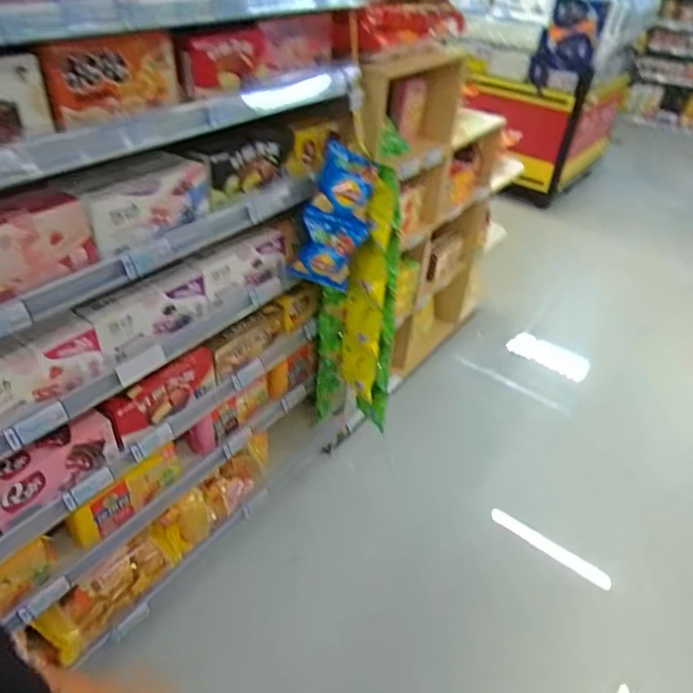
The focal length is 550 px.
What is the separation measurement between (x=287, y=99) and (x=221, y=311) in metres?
0.468

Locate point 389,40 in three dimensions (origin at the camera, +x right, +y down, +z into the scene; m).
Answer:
(0.101, -0.720, 1.305)

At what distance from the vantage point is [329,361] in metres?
1.594

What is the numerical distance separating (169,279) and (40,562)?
618mm

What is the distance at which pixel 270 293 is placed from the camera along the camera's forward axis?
128.3 centimetres

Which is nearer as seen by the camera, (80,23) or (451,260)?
(80,23)

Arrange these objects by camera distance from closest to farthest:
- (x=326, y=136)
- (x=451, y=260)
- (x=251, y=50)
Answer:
(x=251, y=50)
(x=326, y=136)
(x=451, y=260)

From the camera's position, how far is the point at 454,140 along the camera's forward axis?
168.0 centimetres

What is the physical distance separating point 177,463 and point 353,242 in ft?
2.175

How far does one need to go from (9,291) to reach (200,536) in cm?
82.5

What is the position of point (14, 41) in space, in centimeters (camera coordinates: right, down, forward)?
(-40.5, -37.2, 67.5)

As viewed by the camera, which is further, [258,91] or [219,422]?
[219,422]

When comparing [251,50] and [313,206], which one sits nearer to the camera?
[251,50]

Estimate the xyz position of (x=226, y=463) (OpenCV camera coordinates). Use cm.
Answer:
(-31.0, 30.1, 142.8)

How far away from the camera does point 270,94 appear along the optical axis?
43.37 inches

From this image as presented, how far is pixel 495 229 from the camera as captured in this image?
256.8 cm

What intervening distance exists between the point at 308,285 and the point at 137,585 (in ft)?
2.684

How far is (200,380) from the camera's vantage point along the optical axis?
1220 millimetres

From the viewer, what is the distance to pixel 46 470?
0.984 meters

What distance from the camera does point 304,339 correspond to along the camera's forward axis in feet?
4.861

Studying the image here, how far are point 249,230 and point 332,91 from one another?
39.3cm

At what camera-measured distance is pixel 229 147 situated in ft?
3.513

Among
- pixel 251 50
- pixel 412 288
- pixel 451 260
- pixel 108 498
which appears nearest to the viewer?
pixel 251 50
